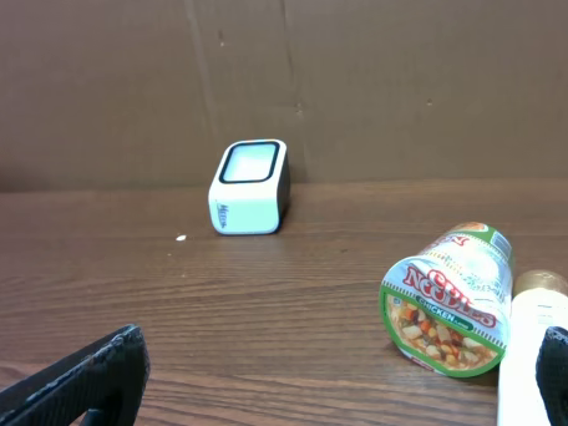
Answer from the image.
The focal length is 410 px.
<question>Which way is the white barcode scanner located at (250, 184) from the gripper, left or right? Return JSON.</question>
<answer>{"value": "left"}</answer>
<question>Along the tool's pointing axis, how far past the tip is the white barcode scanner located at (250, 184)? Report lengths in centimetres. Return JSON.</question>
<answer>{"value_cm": 39.3}</answer>
